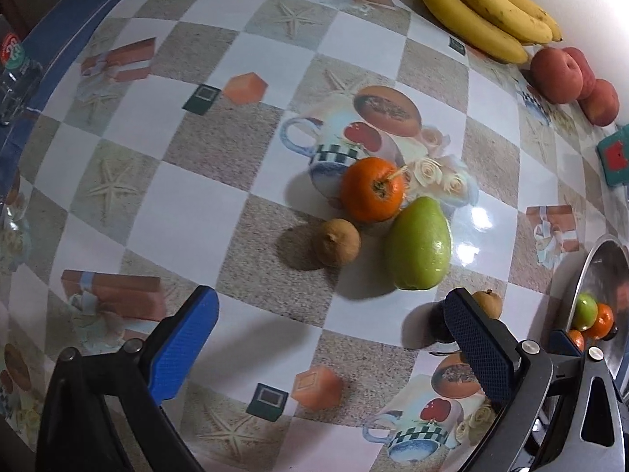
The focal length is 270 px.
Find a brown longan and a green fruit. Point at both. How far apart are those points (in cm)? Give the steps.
Brown longan: pixel (337, 242), depth ≈ 14.0 cm
Green fruit: pixel (420, 244), depth ≈ 13.4 cm
Difference across the image ≈ 4.3 cm
Depth difference = 14.0 - 13.4 = 0.6 cm
Total distance = √(difference across the image² + depth difference²) = √(4.3² + 0.6²) = 4.3 cm
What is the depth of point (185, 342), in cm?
7.7
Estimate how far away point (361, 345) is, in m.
0.15
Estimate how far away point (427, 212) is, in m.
0.14
